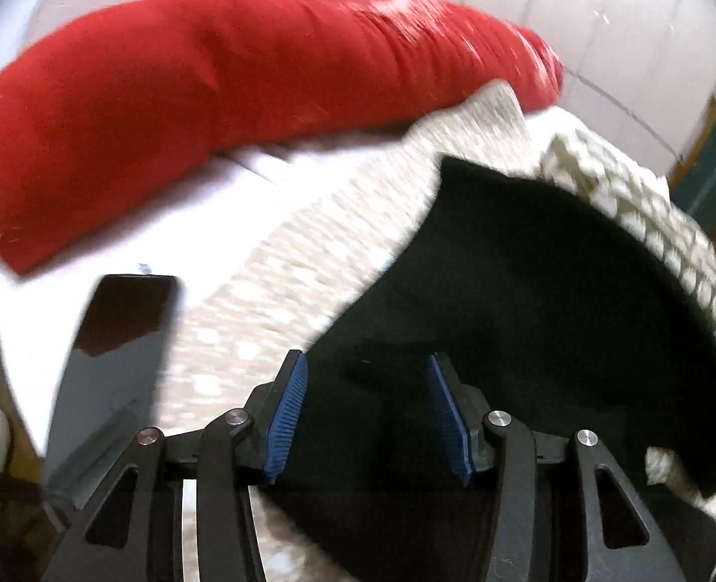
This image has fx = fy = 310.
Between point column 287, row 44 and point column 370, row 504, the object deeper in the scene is point column 287, row 44.
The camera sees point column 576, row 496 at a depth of 4.8 cm.
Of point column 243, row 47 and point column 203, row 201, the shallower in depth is point column 243, row 47.
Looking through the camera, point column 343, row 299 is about 20.4 cm away.
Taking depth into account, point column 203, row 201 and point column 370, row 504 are 25.7 cm apart.
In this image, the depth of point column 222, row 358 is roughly 16.3 cm.
